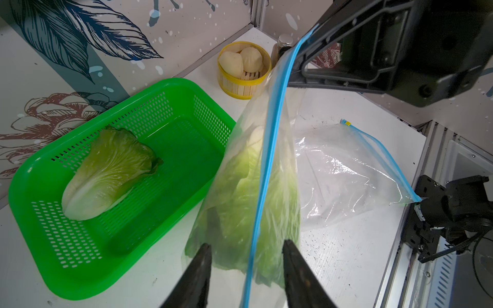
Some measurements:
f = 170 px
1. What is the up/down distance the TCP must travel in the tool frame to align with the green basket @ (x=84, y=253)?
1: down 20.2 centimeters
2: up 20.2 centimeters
1
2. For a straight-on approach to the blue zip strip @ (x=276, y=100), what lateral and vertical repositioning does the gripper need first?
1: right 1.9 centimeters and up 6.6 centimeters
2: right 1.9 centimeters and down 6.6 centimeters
1
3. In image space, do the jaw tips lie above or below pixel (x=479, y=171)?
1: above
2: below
2
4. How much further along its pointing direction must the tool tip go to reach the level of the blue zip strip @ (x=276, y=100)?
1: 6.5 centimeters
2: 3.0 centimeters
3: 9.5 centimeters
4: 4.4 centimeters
4
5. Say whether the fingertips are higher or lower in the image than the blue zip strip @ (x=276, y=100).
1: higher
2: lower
2
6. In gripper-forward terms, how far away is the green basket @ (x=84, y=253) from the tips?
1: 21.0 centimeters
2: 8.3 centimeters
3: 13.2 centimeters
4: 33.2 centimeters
3
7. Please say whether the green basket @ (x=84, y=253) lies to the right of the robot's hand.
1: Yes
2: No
2
